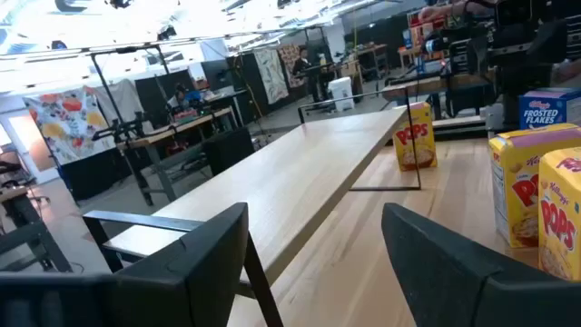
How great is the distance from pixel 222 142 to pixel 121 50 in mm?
1832

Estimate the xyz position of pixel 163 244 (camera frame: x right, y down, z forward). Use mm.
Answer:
(-106, 65, 241)

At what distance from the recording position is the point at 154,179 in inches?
145.37

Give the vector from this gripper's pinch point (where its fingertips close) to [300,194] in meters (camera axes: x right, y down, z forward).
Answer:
(-0.003, 0.007, 0.153)

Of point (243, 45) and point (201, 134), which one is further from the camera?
point (243, 45)

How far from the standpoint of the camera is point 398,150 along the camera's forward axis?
0.589 m

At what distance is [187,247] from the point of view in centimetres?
7.0

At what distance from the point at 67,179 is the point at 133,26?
7.840 ft

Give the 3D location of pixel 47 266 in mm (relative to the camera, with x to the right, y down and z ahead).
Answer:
(-2117, 869, 2514)

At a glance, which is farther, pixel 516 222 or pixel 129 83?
pixel 129 83

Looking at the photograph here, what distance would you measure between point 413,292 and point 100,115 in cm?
521.7

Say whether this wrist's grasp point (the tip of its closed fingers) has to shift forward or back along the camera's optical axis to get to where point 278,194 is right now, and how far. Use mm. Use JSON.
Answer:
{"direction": "forward", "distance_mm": 166}

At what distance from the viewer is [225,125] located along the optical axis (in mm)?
3627

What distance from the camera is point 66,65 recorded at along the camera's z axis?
381.0 cm

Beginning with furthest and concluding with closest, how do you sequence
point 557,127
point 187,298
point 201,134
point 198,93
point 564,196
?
point 198,93 > point 201,134 > point 557,127 > point 564,196 > point 187,298

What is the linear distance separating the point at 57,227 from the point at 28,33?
2.409 m

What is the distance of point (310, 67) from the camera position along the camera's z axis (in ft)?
14.181

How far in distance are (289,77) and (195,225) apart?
14.887ft

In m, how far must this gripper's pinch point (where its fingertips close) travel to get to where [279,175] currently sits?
0.218

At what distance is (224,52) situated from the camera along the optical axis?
4146mm

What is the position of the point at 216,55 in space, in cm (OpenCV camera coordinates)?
(-107.6, -155.9, 414.8)

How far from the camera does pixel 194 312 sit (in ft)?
0.206

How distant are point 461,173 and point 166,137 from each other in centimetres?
312.1

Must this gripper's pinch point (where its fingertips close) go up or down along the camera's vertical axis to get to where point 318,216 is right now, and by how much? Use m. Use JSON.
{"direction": "down", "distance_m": 0.020}

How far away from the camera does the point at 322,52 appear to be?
432.3 cm

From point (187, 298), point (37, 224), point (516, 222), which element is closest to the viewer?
point (187, 298)

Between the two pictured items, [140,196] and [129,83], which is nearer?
[129,83]
